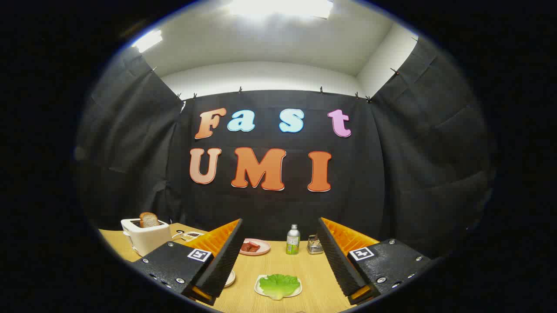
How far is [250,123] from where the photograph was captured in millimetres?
1082

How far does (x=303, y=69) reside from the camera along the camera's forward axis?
165.8 centimetres

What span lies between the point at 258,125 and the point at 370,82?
173.2cm

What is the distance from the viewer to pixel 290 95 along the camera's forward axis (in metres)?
1.142

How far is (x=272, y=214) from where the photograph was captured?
0.878 meters

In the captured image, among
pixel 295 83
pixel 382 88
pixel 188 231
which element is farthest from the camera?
pixel 295 83

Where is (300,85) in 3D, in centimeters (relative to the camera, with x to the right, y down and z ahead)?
(23.1, -111.3, 155.1)

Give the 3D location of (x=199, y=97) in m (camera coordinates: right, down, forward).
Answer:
(-0.952, -0.857, 1.272)

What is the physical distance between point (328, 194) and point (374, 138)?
597mm

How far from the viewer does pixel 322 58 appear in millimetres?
1541

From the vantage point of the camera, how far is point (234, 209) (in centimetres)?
90.3

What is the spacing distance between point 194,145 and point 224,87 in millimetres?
1005

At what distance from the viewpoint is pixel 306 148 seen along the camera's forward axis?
0.990 metres

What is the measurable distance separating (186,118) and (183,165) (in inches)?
23.90

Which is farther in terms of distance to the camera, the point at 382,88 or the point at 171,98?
the point at 171,98

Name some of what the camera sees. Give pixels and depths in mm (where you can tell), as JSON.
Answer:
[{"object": "small metal rack", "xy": [314, 245], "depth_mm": 545}, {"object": "leafy greens", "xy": [278, 284]}, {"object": "bottle", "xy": [293, 239], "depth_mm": 546}, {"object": "pink plate", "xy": [261, 249], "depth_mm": 592}, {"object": "bread slice", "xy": [148, 220]}, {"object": "white tray", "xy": [260, 290]}]

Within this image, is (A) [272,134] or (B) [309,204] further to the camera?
(A) [272,134]

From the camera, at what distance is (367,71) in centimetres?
137.9
